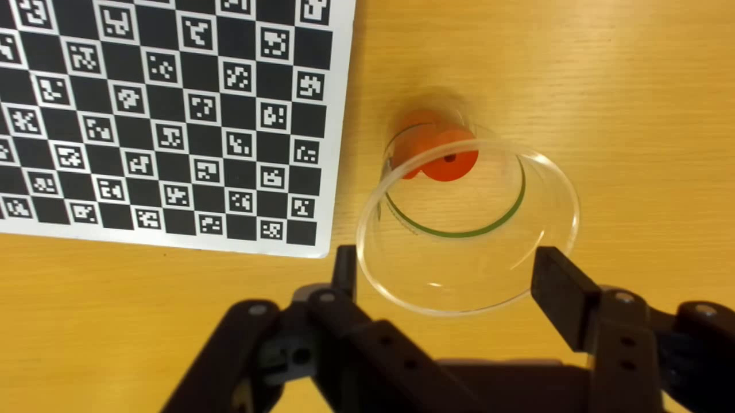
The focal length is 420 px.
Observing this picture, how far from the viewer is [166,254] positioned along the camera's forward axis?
1.058 ft

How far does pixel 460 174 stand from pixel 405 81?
0.213 feet

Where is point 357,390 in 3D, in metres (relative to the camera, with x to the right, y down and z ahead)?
(-0.003, 0.043, 0.100)

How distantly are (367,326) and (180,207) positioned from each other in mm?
214

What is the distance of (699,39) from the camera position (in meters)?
0.240

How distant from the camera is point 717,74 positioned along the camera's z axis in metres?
0.252

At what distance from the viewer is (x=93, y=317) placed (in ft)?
1.184

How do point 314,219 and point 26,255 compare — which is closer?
point 314,219

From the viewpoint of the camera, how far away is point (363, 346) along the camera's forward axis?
0.092 m

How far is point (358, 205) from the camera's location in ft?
0.983

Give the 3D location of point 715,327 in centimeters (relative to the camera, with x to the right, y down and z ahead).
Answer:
(8.6, 3.0, 10.5)

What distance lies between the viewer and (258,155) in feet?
0.844

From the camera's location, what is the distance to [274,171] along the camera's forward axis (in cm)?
26.3

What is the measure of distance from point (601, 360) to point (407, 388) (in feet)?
0.139

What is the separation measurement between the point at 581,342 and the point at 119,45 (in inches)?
9.95

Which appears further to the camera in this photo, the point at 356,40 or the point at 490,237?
the point at 490,237

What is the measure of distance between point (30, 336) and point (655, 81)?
523 millimetres

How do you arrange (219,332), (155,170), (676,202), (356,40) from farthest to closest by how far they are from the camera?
1. (676,202)
2. (155,170)
3. (356,40)
4. (219,332)

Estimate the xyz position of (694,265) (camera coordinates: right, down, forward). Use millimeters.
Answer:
(263, 45, 341)

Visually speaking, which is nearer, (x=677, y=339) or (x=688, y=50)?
(x=677, y=339)

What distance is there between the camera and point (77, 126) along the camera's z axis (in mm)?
244

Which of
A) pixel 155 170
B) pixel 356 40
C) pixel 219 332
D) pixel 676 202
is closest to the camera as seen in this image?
pixel 219 332

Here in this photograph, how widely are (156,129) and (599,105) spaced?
0.269 metres
